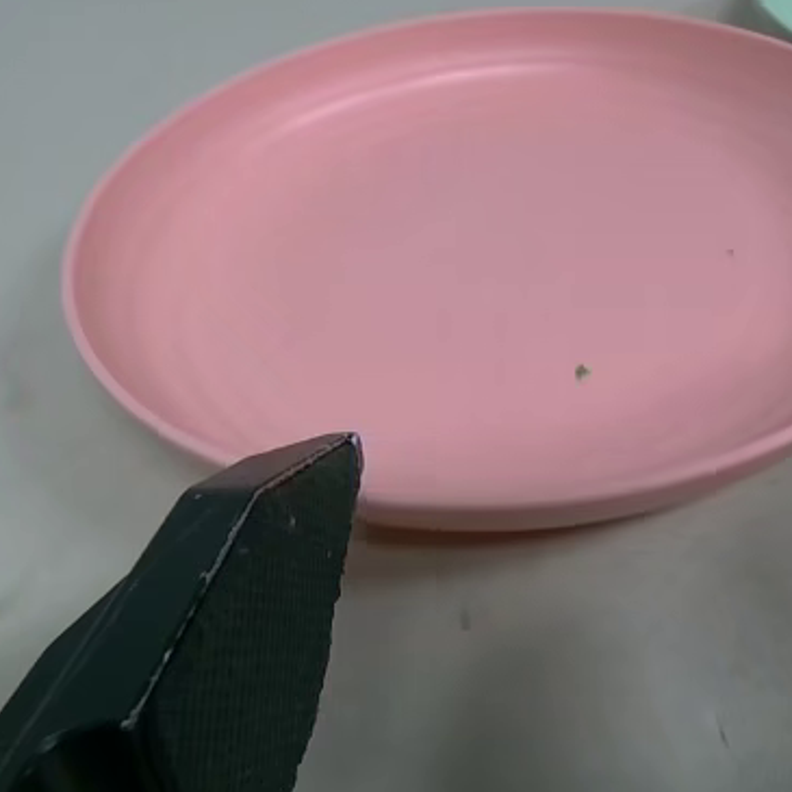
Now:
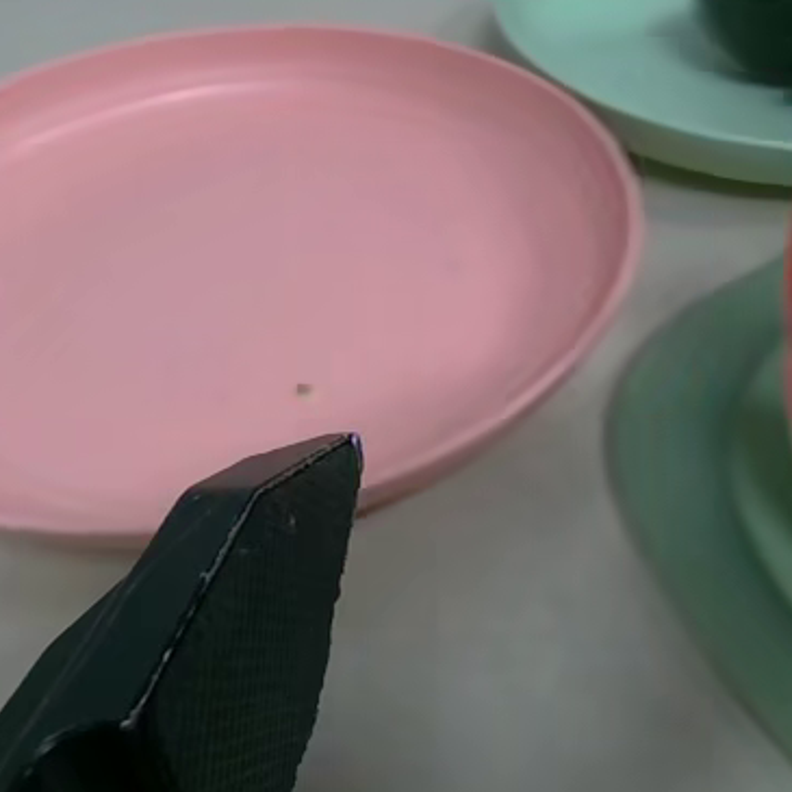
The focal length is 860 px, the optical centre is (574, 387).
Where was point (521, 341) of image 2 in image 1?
out of view
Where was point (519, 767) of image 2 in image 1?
out of view
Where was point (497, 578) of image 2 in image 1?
out of view
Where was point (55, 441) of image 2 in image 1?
[321, 422]
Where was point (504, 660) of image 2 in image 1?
out of view
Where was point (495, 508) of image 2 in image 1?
out of view
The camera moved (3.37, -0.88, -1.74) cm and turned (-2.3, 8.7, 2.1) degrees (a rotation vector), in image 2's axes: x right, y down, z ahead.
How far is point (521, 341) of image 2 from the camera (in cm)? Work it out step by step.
In image 1: out of view, so can't triangulate
Depth by eye ≈ 20.4 cm
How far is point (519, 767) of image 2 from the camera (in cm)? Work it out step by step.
In image 1: out of view, so can't triangulate
Depth by eye ≈ 14.1 cm
